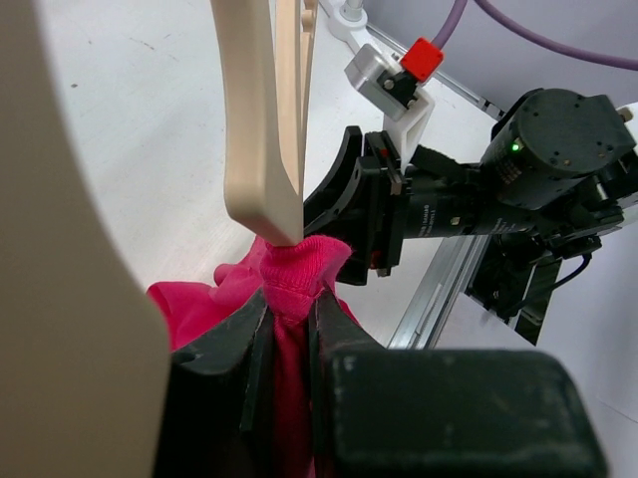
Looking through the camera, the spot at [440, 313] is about 47.7cm away.
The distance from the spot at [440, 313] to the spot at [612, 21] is 46.6cm.
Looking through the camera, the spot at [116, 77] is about 48.7cm away.
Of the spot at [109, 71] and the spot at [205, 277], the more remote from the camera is the spot at [109, 71].
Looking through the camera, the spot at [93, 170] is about 43.3cm away.
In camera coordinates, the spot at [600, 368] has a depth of 50.6cm.
